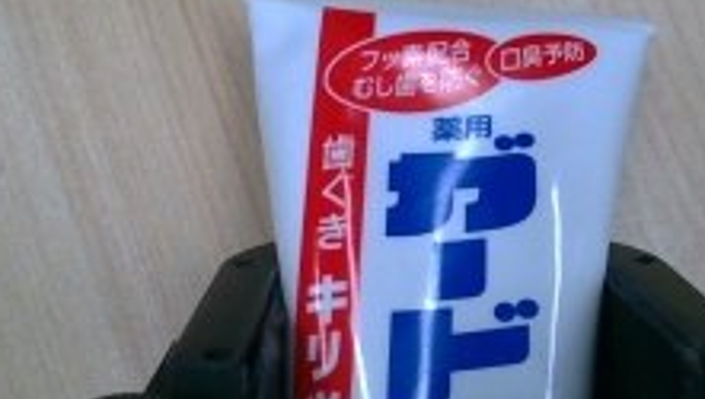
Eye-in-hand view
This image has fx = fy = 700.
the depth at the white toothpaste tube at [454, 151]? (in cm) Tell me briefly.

Somewhere near 8.0 cm.

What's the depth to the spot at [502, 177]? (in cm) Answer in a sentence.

It's 8.0 cm away.

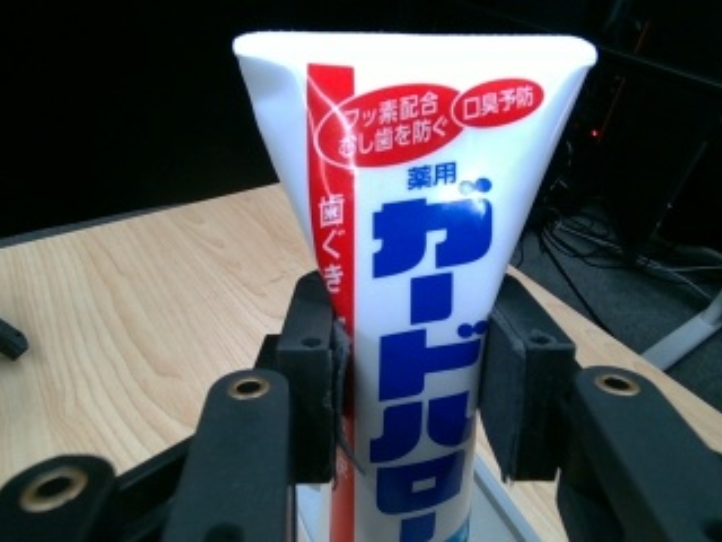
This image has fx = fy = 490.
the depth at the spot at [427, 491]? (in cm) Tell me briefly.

Somewhere near 9.4 cm.

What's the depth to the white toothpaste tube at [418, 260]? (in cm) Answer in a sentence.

It's 7.8 cm away.

